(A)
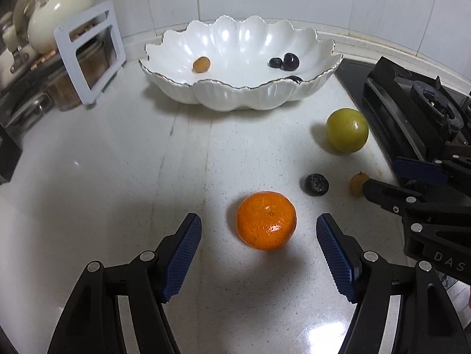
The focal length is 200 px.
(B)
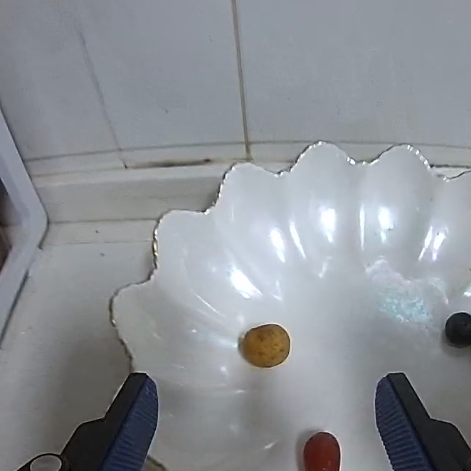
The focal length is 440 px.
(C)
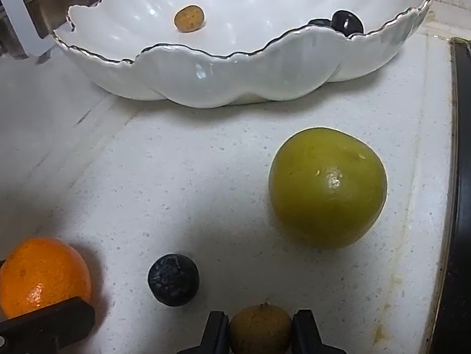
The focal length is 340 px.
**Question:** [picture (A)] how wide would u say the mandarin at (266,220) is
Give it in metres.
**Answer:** 0.044 m

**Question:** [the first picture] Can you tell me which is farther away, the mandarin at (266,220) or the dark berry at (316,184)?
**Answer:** The dark berry

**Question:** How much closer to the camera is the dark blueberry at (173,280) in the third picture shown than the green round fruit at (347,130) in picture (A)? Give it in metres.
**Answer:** 0.051 m

